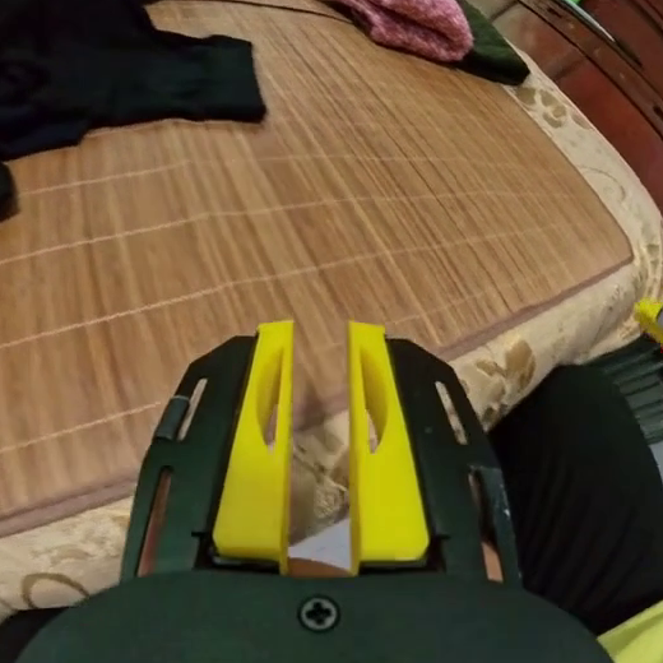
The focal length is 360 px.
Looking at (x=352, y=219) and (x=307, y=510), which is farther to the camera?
(x=352, y=219)

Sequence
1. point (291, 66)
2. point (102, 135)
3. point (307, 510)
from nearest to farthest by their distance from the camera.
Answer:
point (307, 510) → point (102, 135) → point (291, 66)

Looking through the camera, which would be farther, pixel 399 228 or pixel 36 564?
pixel 399 228

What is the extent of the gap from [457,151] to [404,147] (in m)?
0.136

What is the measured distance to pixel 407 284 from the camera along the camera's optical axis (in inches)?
15.20

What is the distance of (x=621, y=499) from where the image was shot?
0.330 metres

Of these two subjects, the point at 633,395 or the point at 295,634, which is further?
the point at 633,395

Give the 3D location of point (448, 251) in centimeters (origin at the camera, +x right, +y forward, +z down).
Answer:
(15.1, 44.4, -10.2)

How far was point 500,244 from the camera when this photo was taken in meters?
0.501

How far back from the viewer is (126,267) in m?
0.279

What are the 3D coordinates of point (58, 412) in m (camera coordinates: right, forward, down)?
(-0.197, 0.210, 0.059)

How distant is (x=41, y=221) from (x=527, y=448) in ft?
2.102

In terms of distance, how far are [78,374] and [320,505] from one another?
0.725 ft

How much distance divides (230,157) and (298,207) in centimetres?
10.3

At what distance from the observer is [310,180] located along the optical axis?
40.5 cm

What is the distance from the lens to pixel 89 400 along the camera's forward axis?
22.4cm

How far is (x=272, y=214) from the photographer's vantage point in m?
0.361

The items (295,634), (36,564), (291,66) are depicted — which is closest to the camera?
(295,634)

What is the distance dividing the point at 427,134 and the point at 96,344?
604 millimetres

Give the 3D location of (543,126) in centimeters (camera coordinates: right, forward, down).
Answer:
(68.6, 93.2, -65.2)

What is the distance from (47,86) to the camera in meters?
0.267

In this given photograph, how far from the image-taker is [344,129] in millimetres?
485

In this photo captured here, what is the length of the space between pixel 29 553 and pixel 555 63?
67.47 inches
